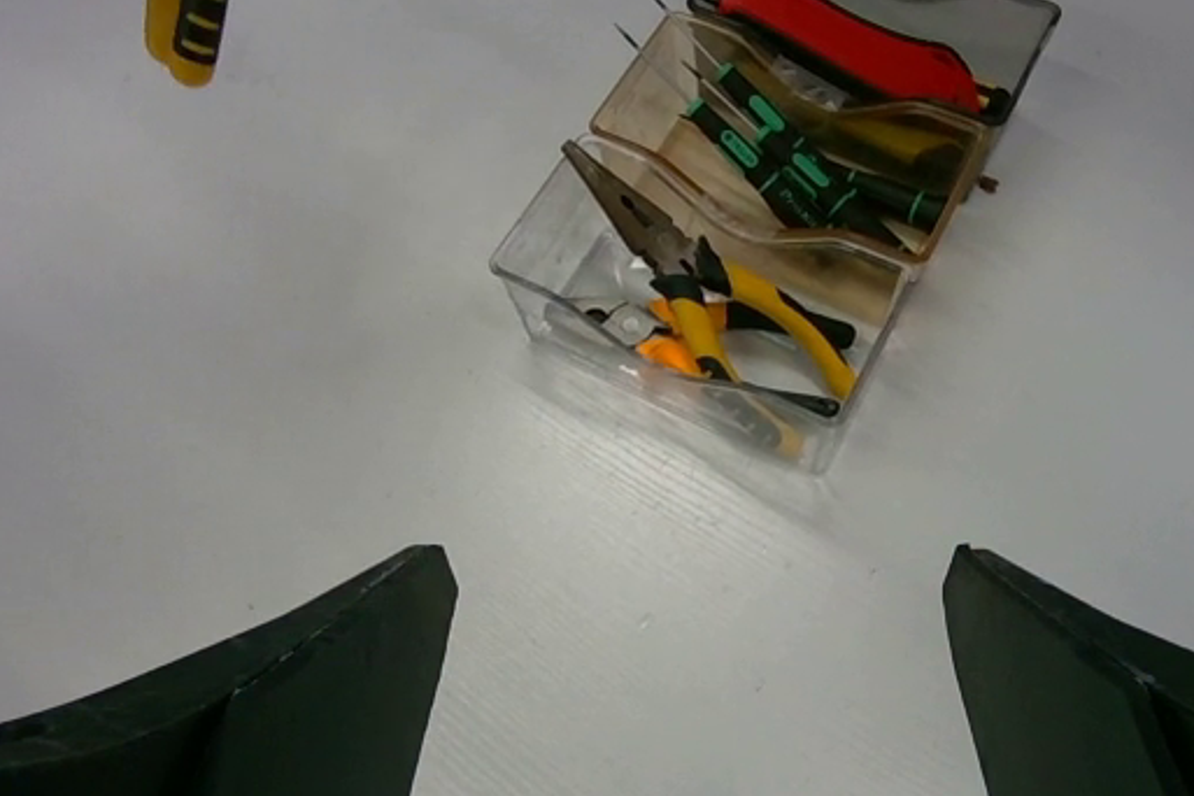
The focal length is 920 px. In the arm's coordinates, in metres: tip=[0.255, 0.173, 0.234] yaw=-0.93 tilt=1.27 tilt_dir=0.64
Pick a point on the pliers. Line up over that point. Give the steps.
Pliers: pixel (687, 268)
Where the gripper would land: (715, 728)
Error right in the picture ≈ -0.009 m
Error up in the picture ≈ 0.184 m
Picture right, in the arm's axes = (cos(yaw), sin(yaw)) = (cos(-0.93), sin(-0.93)) = (0.598, -0.802)
Picture up, in the arm's axes = (-sin(yaw), cos(yaw)) = (0.802, 0.598)
Move = error right × picture right + error up × picture up = -0.009 × (0.598, -0.802) + 0.184 × (0.802, 0.598) = (0.142, 0.117) m
Target = tip + move = (0.255, 0.173) + (0.142, 0.117) = (0.397, 0.290) m
Distance to move = √(0.142² + 0.117²) = 0.184 m
Lined up to begin with (within 0.02 m)? 0.184 ≥ 0.02, so no
